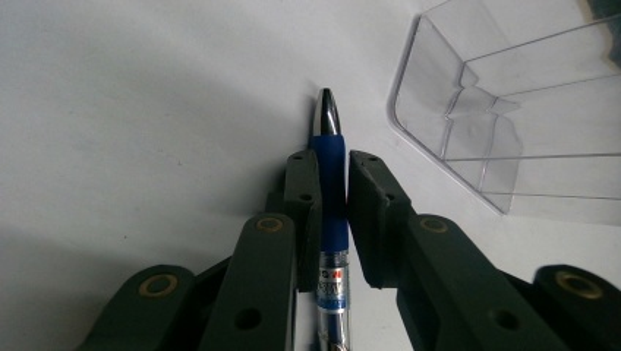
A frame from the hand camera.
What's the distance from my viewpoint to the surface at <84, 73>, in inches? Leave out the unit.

2.9

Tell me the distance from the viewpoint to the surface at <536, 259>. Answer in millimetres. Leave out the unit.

229

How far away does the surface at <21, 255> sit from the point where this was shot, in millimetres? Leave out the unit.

68

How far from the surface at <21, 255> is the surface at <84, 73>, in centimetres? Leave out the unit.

4.2

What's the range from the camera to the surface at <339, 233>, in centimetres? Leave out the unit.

9.6

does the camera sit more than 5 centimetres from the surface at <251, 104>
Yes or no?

Yes.

